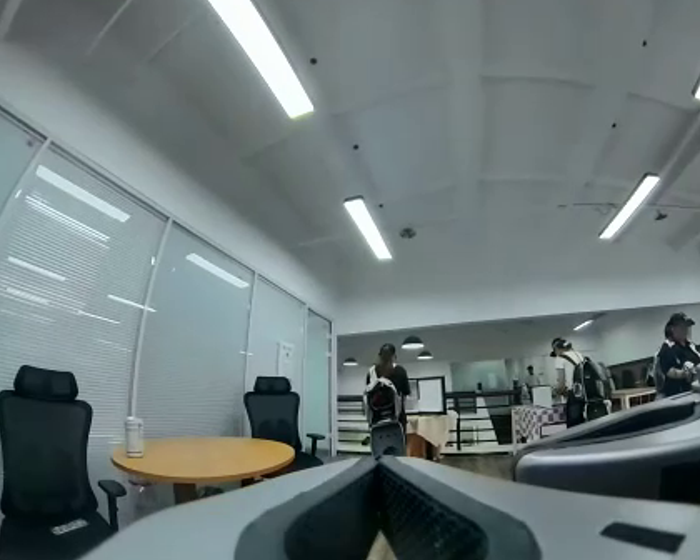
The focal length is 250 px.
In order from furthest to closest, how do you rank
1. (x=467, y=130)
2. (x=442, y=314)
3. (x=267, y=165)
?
(x=442, y=314), (x=267, y=165), (x=467, y=130)

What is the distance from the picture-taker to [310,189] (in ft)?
10.95

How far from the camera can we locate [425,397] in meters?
2.64

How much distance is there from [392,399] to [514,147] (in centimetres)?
319.7

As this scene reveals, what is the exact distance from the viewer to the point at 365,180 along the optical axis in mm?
3236

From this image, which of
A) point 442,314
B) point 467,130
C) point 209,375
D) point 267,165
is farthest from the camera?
point 442,314

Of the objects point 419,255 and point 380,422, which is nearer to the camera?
point 380,422

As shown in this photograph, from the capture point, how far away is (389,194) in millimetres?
3409

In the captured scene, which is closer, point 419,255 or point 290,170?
point 290,170

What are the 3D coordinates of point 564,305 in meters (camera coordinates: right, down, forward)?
(3.400, 0.284, 3.219)

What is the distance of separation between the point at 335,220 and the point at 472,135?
7.137ft

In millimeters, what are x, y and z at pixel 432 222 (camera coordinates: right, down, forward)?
(1263, -919, 3809)

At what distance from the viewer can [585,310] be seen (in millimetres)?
3052

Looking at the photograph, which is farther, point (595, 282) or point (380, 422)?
point (595, 282)

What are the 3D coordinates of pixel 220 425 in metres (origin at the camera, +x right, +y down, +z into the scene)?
(-1.171, 1.240, 1.855)

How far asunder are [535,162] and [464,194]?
1.03m

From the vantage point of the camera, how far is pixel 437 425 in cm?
242.1

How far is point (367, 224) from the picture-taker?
2.76 metres

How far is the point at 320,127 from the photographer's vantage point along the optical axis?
2576mm

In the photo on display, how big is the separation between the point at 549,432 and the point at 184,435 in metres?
3.53

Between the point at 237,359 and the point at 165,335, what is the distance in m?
0.77

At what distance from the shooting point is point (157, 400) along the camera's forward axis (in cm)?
143.8

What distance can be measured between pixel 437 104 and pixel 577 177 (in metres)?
2.23
